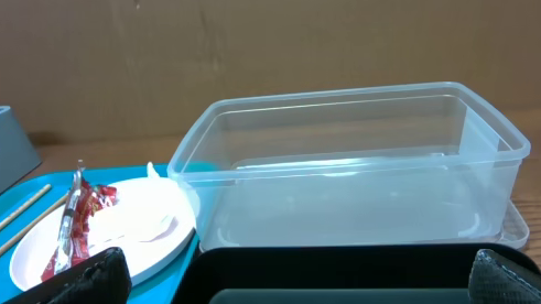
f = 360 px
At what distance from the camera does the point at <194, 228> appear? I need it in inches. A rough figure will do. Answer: Roughly 15 inches.
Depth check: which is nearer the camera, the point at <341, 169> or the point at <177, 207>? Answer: The point at <341, 169>.
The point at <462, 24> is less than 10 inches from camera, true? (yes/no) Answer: No.
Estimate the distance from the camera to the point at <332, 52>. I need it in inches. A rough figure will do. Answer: Roughly 22 inches.
